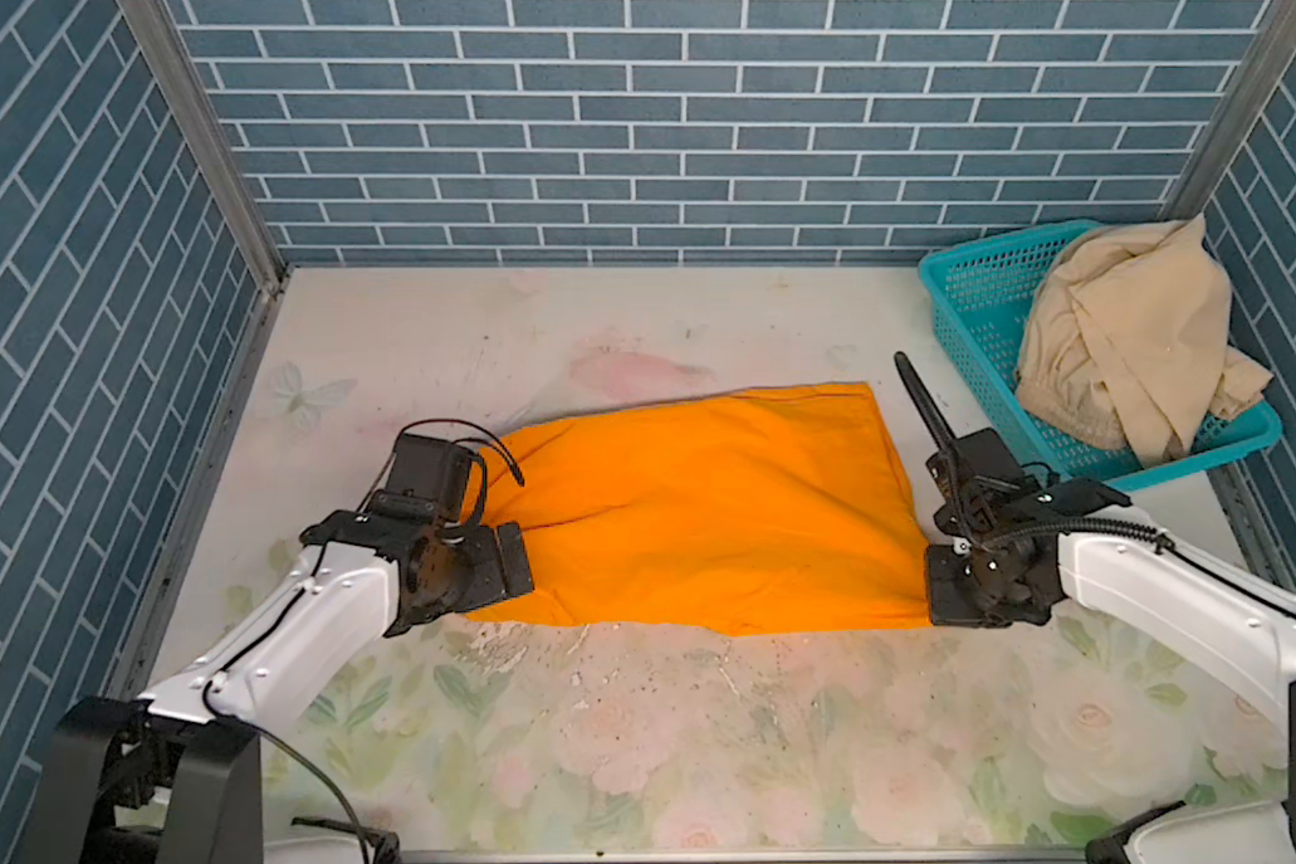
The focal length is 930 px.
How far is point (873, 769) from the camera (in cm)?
83.9
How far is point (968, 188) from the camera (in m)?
1.19
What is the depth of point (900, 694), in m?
0.88
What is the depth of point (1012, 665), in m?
0.90
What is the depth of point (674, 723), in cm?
86.6
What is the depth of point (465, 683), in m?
0.89
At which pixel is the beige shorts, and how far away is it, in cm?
(1128, 332), 102.3 cm
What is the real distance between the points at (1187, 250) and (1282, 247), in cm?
12.3
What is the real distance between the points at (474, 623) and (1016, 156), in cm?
84.0
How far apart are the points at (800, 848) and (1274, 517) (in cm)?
66.3
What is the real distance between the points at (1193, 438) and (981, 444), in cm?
39.3
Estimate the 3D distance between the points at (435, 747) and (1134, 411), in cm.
78.6
